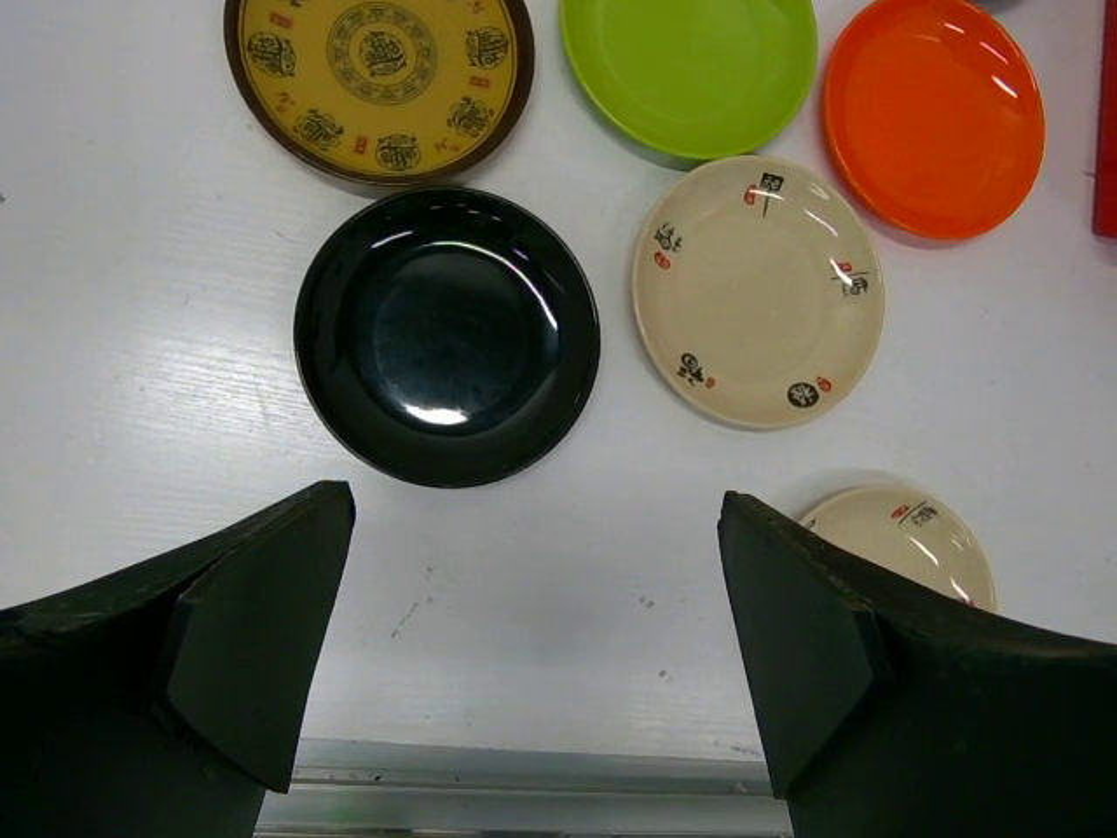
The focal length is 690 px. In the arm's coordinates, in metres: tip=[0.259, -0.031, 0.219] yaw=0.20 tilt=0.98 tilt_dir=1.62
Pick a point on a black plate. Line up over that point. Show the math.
Black plate: at (447, 332)
Where the gripper would land: (461, 490)
Error right in the image: about -0.008 m
Error up in the image: about 0.080 m
Image right, in the arm's axes = (cos(yaw), sin(yaw)) = (cos(0.20), sin(0.20)) = (0.980, 0.199)
Image up, in the arm's axes = (-sin(yaw), cos(yaw)) = (-0.199, 0.980)
Move = error right * image right + error up * image up = -0.008 * (0.980, 0.199) + 0.080 * (-0.199, 0.980) = (-0.024, 0.077) m
New position = tip + move = (0.259, -0.031) + (-0.024, 0.077) = (0.235, 0.046) m
Length of the move = sqrt((-0.024)^2 + 0.077^2) = 0.081 m
Lined up to begin with (within 0.02 m)? 0.081 >= 0.02, so no
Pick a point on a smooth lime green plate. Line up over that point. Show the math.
Smooth lime green plate: at (700, 79)
Where the gripper would land: (461, 490)
Error right in the image: about 0.130 m
Error up in the image: about 0.232 m
Image right, in the arm's axes = (cos(yaw), sin(yaw)) = (cos(0.20), sin(0.20)) = (0.980, 0.199)
Image up, in the arm's axes = (-sin(yaw), cos(yaw)) = (-0.199, 0.980)
Move = error right * image right + error up * image up = 0.130 * (0.980, 0.199) + 0.232 * (-0.199, 0.980) = (0.081, 0.253) m
New position = tip + move = (0.259, -0.031) + (0.081, 0.253) = (0.340, 0.222) m
Length of the move = sqrt(0.081^2 + 0.253^2) = 0.266 m
Lined up to begin with (within 0.02 m)? 0.266 >= 0.02, so no
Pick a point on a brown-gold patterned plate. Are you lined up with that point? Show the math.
Brown-gold patterned plate: at (402, 91)
Where the gripper would land: (461, 490)
Error right in the image: about -0.034 m
Error up in the image: about 0.205 m
Image right, in the arm's axes = (cos(yaw), sin(yaw)) = (cos(0.20), sin(0.20)) = (0.980, 0.199)
Image up, in the arm's axes = (-sin(yaw), cos(yaw)) = (-0.199, 0.980)
Move = error right * image right + error up * image up = -0.034 * (0.980, 0.199) + 0.205 * (-0.199, 0.980) = (-0.074, 0.194) m
New position = tip + move = (0.259, -0.031) + (-0.074, 0.194) = (0.185, 0.163) m
Length of the move = sqrt((-0.074)^2 + 0.194^2) = 0.208 m
Lined up (within 0.02 m)? 0.208 >= 0.02, so no
